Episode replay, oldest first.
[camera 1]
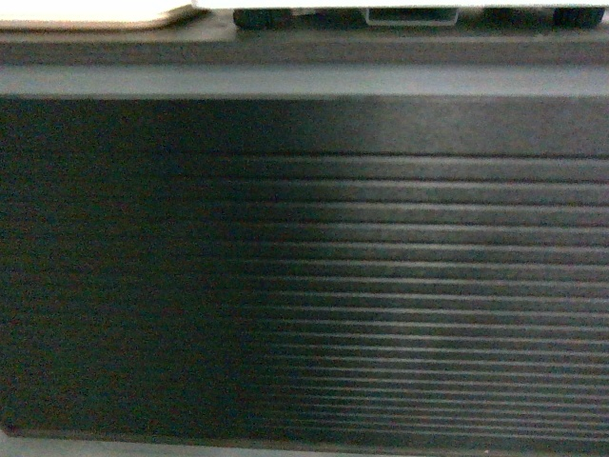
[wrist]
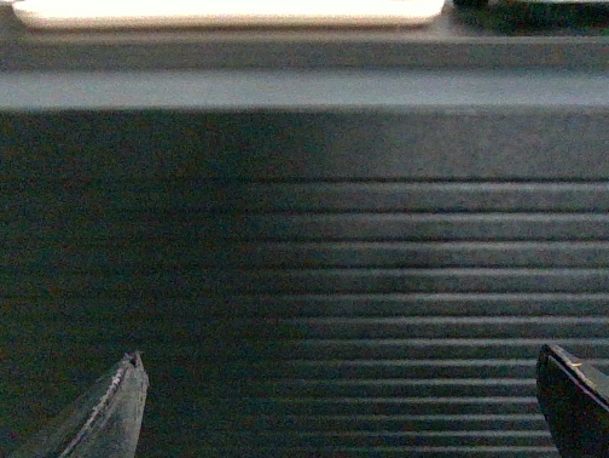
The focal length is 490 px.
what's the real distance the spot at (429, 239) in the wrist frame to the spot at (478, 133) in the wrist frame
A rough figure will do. 0.07 metres
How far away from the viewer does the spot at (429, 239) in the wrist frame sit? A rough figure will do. 0.33 metres
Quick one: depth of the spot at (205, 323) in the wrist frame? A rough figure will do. 0.35 metres
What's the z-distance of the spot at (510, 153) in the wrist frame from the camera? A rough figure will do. 0.30 metres
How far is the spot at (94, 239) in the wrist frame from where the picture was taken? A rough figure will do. 0.33 metres
